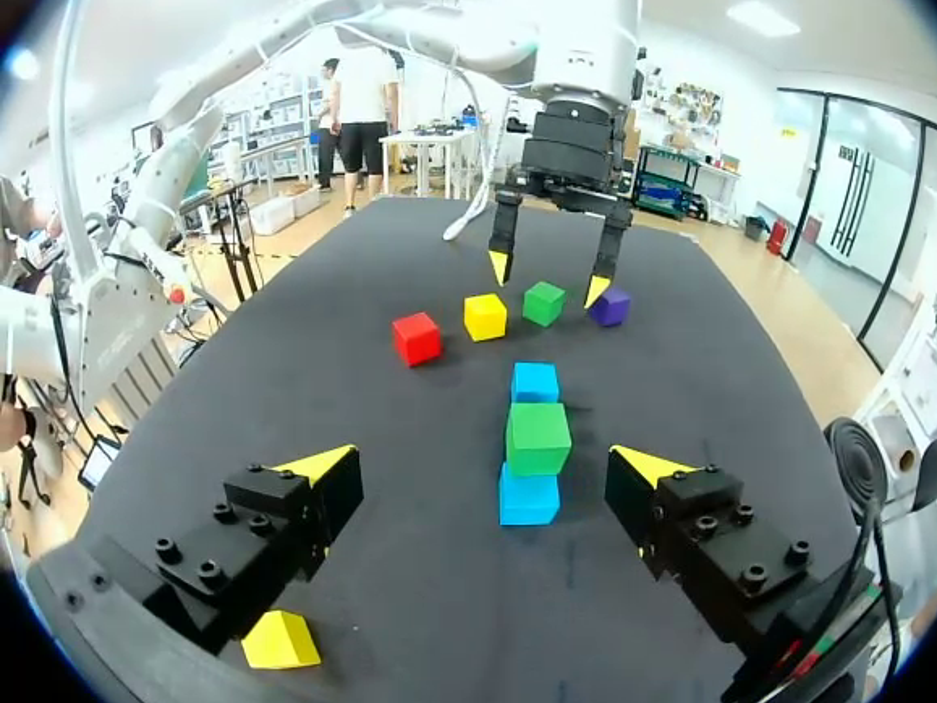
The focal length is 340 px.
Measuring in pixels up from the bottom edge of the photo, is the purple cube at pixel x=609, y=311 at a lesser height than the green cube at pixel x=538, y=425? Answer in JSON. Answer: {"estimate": "no"}
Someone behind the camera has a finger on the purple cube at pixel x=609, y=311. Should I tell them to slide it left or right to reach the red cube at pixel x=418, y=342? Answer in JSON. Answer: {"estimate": "left"}
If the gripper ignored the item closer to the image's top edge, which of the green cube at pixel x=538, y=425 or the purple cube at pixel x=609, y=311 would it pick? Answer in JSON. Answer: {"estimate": "the green cube"}
